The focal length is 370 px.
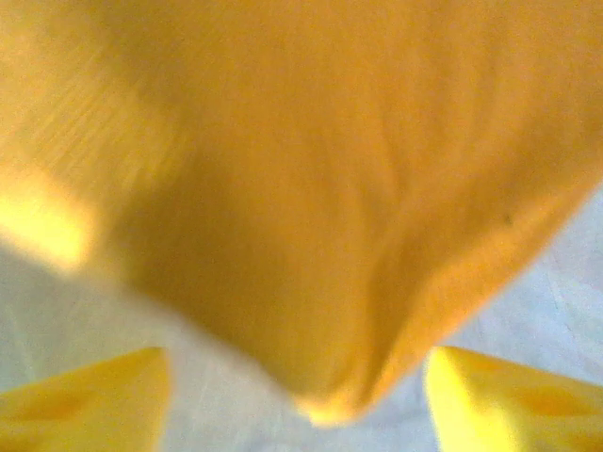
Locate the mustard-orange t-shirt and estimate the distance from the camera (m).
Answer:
(330, 188), 0.112 m

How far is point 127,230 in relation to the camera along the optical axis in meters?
0.087

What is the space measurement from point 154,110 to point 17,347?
6.2 cm

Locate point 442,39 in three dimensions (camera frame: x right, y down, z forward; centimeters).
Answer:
(4.6, -6.0, 11.6)

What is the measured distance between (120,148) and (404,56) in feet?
0.279

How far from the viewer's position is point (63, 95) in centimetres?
7.4

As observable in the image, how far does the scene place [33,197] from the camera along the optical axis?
0.077m

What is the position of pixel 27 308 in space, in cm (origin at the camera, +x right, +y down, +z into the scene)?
(-6.0, 1.8, 8.2)

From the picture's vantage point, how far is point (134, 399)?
7.0cm

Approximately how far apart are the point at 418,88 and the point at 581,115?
0.096 meters

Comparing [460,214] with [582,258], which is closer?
[460,214]

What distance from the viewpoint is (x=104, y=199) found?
0.272 feet

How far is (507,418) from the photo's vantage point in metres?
0.062

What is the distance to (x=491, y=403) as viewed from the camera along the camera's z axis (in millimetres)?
66

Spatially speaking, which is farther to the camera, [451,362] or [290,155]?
[290,155]

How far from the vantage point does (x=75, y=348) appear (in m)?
0.089

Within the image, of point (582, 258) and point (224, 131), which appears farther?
point (582, 258)
